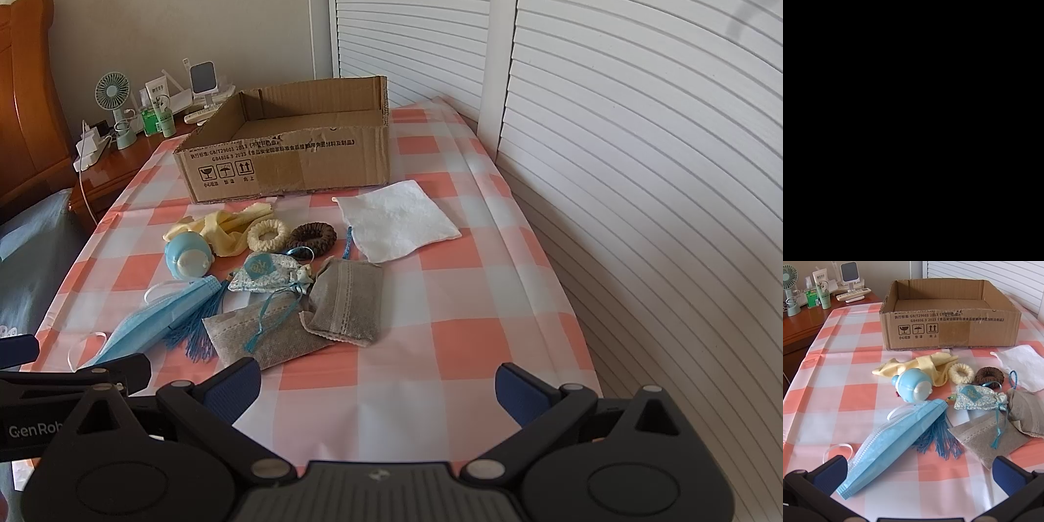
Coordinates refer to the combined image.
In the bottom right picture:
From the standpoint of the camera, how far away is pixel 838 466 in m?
0.125

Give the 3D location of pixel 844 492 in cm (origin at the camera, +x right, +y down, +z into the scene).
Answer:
(-7.0, 10.1, 20.0)

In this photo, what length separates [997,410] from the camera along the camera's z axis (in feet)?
0.913

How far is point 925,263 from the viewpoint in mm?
1031

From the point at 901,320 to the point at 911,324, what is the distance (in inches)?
0.74

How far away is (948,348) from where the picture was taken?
0.407 metres

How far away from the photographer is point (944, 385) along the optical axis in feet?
1.101

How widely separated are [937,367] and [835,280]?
0.822 m

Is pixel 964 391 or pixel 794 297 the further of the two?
pixel 794 297

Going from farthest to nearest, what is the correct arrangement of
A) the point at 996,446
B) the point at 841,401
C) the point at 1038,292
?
the point at 1038,292 > the point at 841,401 > the point at 996,446

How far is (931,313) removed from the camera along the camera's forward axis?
14.07 inches

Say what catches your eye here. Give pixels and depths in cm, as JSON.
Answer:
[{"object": "sachet", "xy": [980, 398], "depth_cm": 28.8}, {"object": "empty box", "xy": [950, 321], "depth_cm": 36.8}, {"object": "mask", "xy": [893, 443], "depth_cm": 23.6}, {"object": "tassel", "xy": [942, 440], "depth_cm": 26.1}, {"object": "cloth", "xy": [851, 395], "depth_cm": 33.3}, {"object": "pouches", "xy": [988, 440], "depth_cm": 23.9}]

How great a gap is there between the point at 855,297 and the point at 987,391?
694 millimetres

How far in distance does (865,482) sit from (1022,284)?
2.242 feet

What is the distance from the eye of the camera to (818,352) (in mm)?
421

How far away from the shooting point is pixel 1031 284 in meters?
0.547

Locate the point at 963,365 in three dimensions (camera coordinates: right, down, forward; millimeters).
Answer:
(79, -41, 349)
